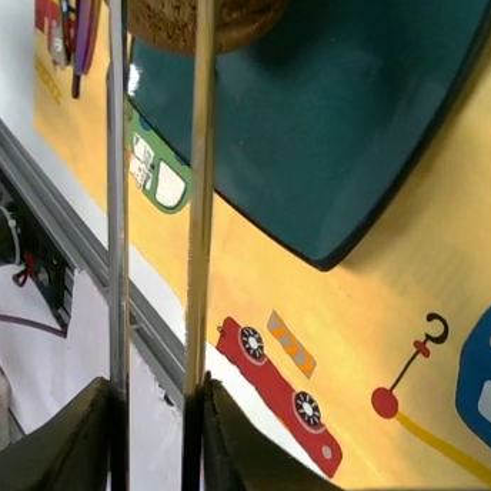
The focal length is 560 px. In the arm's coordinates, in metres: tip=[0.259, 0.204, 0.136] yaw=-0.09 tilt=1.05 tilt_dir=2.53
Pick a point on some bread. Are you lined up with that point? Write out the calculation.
Bread: at (253, 4)
Going straight down, the gripper lands at: (434, 296)
Offset right in the picture ≈ -0.061 m
Offset up in the picture ≈ 0.098 m
Picture right, in the arm's axes = (cos(yaw), sin(yaw)) = (cos(-0.09), sin(-0.09)) = (0.996, -0.090)
Picture up, in the arm's axes = (-sin(yaw), cos(yaw)) = (0.090, 0.996)
Move = offset right * picture right + offset up * picture up = -0.061 * (0.996, -0.090) + 0.098 * (0.090, 0.996) = (-0.052, 0.103) m
Target = tip + move = (0.259, 0.204) + (-0.052, 0.103) = (0.207, 0.307) m
Distance to move = sqrt((-0.052)^2 + 0.103^2) = 0.115 m
Lined up (within 0.02 m)? 0.115 >= 0.02, so no
